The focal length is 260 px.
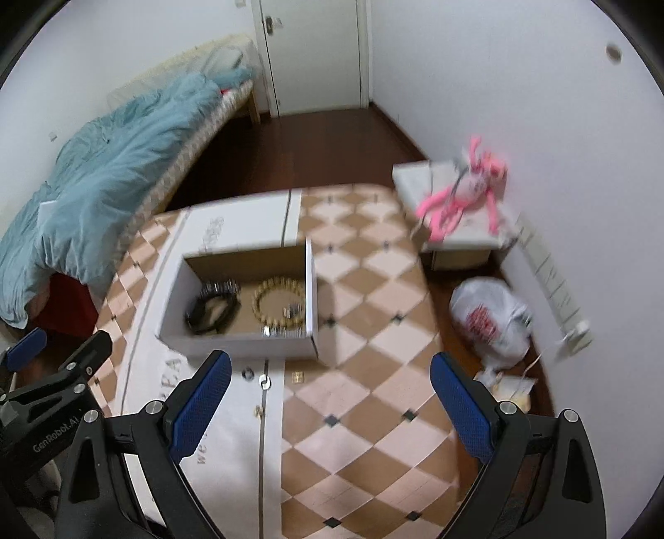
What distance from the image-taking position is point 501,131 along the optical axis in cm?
58.5

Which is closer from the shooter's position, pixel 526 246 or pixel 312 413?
pixel 312 413

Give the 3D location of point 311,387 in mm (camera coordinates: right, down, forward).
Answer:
(-20, 117, 268)

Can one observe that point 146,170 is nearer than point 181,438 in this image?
No

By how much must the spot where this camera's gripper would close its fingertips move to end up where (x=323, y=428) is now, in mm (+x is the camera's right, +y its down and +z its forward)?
(-8, 118, 111)

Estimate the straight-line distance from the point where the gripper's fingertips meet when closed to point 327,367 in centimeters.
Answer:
16.3

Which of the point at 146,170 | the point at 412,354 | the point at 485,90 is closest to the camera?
the point at 412,354

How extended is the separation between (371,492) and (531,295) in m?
0.741

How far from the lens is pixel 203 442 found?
0.751ft

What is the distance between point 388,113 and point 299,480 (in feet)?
7.201

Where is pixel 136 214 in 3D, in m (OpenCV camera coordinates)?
(-0.513, -0.181, 0.518)

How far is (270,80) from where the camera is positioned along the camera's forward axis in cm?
170.9

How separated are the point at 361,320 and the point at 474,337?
0.476 m

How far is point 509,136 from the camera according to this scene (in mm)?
557

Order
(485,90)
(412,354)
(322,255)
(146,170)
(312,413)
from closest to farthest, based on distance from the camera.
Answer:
(312,413) < (412,354) < (322,255) < (146,170) < (485,90)

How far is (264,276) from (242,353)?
11.6 centimetres

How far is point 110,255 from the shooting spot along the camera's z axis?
0.411 m

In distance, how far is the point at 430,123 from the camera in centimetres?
106.0

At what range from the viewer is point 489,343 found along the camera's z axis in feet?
1.906

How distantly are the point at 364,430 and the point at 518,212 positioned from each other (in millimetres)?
777

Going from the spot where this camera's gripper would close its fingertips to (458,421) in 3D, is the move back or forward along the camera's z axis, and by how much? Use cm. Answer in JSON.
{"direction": "back", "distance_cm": 5.1}

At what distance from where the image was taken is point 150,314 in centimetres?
33.4

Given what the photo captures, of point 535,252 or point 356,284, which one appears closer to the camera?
point 356,284

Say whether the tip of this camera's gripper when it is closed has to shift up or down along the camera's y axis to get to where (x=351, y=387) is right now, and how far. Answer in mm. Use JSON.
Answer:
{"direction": "down", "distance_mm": 80}

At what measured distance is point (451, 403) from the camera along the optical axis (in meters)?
0.086

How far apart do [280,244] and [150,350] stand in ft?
0.820

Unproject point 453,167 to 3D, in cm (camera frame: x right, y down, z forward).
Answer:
(49.8, -46.5, 87.2)
